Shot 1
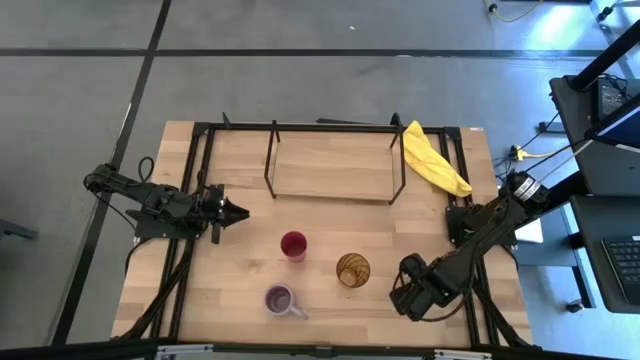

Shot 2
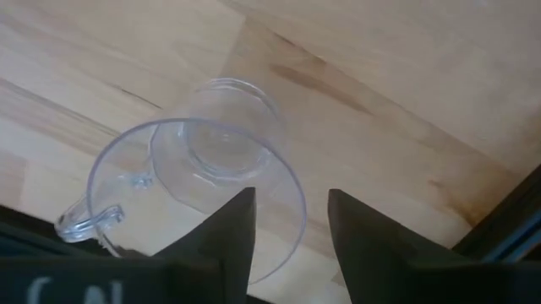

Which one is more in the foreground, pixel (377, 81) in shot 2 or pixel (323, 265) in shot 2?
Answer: pixel (377, 81) in shot 2
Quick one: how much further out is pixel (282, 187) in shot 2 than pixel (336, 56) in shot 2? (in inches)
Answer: 1.4
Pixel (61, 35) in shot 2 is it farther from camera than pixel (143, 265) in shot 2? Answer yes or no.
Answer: Yes
